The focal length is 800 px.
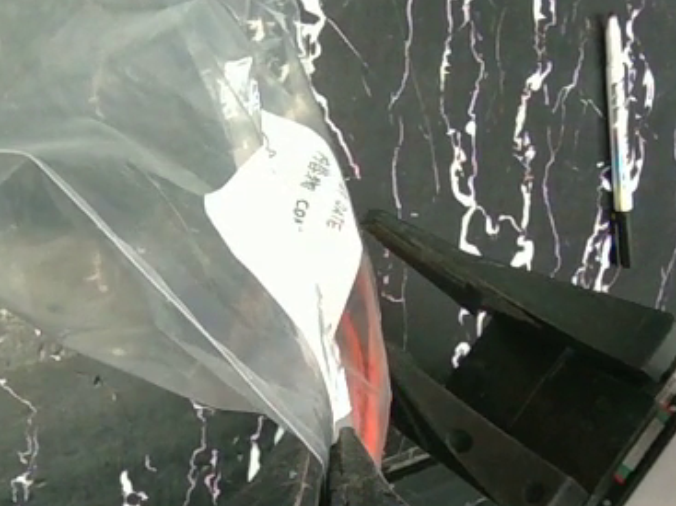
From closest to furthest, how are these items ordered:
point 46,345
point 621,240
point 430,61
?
point 46,345, point 430,61, point 621,240

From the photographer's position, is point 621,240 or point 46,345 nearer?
point 46,345

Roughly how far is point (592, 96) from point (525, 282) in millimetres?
241

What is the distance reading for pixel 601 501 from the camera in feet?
0.855

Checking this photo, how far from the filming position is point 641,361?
0.849 feet

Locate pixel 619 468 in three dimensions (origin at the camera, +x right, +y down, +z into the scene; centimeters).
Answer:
(9.3, 7.1, 25.7)

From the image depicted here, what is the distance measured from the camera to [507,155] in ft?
1.475

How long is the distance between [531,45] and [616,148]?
0.340 feet

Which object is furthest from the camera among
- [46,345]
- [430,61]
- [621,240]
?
[621,240]

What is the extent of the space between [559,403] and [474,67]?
20.3cm

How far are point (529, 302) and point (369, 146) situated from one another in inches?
5.18

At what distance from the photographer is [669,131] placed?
0.552 meters

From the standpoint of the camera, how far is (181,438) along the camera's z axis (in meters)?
0.345

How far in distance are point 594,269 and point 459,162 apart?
0.508 feet

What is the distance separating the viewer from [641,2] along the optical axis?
1.656 feet

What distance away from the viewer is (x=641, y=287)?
569mm

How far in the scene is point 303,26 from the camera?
1.151ft

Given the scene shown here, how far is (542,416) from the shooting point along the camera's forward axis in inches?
11.25

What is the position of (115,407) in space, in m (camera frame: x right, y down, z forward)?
(-0.091, 0.064, 0.322)

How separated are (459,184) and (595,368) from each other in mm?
169

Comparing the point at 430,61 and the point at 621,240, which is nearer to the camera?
the point at 430,61

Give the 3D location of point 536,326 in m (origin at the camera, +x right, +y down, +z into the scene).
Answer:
(0.074, 0.028, 0.297)
